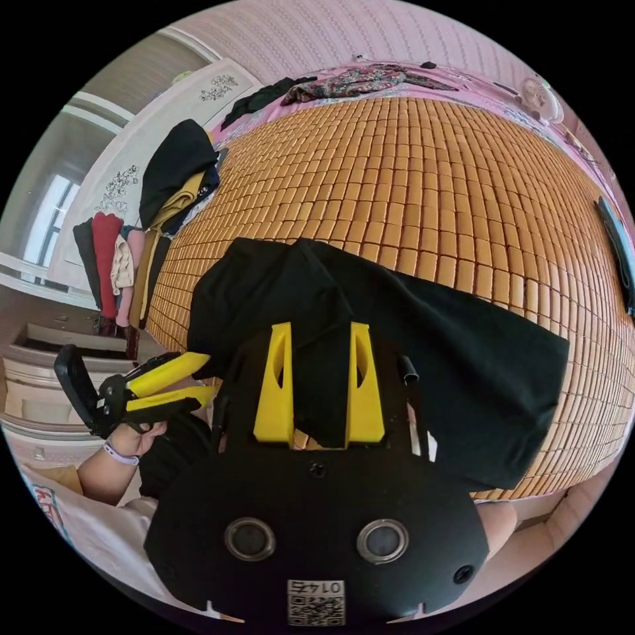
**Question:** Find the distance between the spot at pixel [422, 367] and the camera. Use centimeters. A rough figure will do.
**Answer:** 17 cm

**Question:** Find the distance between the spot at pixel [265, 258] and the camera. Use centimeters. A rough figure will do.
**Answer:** 26 cm

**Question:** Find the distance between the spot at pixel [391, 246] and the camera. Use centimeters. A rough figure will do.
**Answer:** 20 cm

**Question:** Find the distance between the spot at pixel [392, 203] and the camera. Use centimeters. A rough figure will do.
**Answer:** 21 cm

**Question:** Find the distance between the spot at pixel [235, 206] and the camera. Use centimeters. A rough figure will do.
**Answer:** 34 cm

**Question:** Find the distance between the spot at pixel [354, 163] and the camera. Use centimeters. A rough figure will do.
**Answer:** 24 cm

